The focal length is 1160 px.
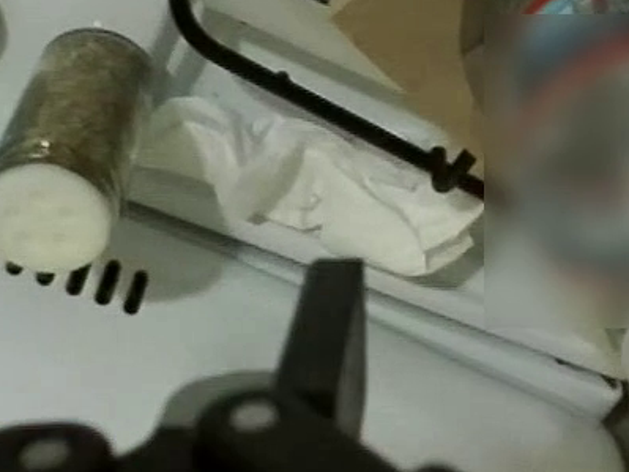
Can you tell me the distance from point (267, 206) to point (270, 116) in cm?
4.0

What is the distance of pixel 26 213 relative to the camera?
1.179 ft

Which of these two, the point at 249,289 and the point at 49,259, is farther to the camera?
the point at 249,289

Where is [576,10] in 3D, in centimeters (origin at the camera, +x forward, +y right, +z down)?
(23.5, 5.4, -4.7)

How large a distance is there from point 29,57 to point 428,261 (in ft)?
0.544

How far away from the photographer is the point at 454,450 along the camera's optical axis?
0.478 metres

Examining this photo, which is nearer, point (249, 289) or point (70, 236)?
point (70, 236)

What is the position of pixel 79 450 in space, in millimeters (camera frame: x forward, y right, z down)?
(111, -21, 20)

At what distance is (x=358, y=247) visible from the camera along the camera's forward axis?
0.458m

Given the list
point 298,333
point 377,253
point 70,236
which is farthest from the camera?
point 377,253

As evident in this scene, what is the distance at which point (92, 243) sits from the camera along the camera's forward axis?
0.366 meters

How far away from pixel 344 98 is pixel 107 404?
13.8 centimetres

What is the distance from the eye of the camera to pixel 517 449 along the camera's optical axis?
49.4 cm

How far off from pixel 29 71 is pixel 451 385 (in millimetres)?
213

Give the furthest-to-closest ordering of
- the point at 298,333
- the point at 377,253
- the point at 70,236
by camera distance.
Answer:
the point at 377,253 > the point at 70,236 > the point at 298,333

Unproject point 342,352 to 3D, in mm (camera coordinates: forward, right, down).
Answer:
(131, 3, 13)

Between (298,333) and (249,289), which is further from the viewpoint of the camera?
(249,289)

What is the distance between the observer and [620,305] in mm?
202

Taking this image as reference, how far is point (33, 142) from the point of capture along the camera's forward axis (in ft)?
1.192

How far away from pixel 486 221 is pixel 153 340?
137 mm

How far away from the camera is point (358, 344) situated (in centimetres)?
14.7

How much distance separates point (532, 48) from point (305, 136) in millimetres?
206

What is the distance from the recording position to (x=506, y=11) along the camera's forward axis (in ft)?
0.847
